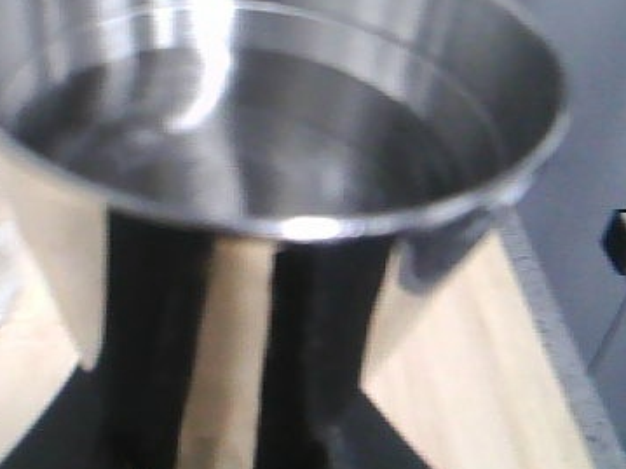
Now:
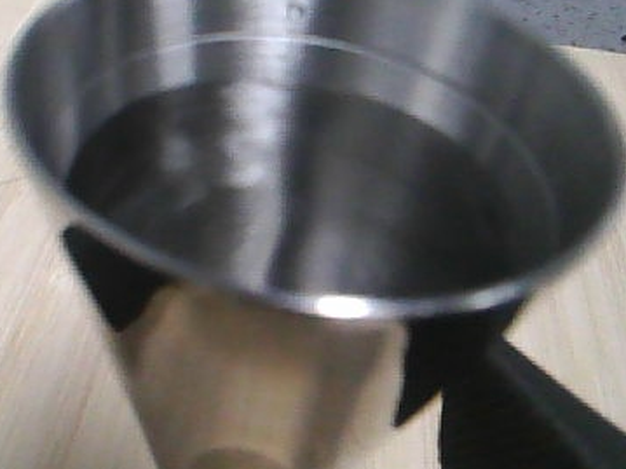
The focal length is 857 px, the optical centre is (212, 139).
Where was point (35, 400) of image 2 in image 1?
out of view
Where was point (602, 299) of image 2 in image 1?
out of view
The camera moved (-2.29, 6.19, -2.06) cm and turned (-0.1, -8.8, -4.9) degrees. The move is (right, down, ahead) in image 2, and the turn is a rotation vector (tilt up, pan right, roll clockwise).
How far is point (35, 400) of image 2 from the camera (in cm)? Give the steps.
Match in image 1: out of view, so can't triangulate
Depth by eye ≈ 17.9 cm
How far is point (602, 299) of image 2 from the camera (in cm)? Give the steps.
Match in image 1: out of view, so can't triangulate
Depth by eye ≈ 21.4 cm
